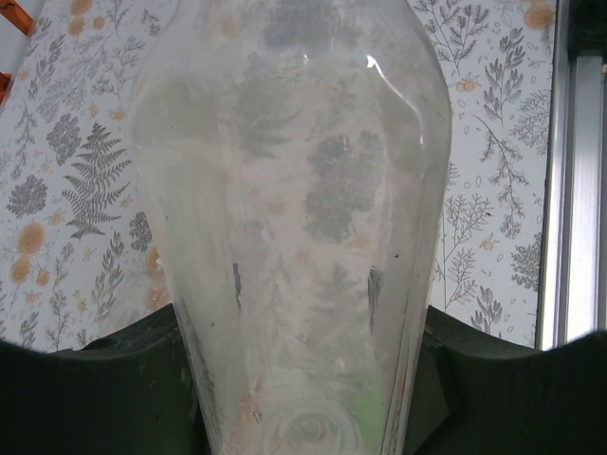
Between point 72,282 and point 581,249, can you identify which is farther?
point 72,282

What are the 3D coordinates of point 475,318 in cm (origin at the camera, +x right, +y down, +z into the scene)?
(15.9, 8.1, 33.5)

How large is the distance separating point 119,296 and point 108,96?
27.2 centimetres

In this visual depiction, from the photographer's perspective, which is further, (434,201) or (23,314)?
(23,314)

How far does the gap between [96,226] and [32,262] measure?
0.097 meters

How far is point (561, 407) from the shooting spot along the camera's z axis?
0.040m

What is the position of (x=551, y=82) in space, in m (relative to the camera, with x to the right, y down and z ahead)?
(0.254, -0.147, 0.370)

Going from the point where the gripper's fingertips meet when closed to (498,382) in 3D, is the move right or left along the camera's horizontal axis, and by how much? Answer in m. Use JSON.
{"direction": "right", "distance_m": 0.024}

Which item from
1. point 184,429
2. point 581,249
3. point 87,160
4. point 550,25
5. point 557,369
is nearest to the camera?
point 557,369

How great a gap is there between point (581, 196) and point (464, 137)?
11.8 cm

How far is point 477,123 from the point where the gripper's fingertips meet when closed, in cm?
31.5

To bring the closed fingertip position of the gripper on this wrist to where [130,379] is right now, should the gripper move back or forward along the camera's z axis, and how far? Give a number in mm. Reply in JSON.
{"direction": "back", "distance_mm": 91}

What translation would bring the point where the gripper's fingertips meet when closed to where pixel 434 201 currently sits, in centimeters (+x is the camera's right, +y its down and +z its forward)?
(13.2, -4.5, 21.6)

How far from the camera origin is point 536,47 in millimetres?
381

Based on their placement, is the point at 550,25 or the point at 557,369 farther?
the point at 550,25

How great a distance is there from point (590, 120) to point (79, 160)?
0.582m

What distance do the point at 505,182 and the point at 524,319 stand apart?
0.424 ft

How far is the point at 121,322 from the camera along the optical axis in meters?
0.412

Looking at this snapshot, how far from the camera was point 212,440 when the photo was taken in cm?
10.6

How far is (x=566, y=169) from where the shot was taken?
34.7cm

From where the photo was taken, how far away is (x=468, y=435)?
0.200 feet

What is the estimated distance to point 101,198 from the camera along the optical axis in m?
0.459

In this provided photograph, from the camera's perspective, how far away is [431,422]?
71 mm

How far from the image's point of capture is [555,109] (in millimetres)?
363

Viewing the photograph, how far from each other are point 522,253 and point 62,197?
531 mm

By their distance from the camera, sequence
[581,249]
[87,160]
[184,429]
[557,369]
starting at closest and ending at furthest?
[557,369] < [184,429] < [581,249] < [87,160]

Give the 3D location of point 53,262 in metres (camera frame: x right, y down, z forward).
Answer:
(-0.303, 0.042, 0.453)
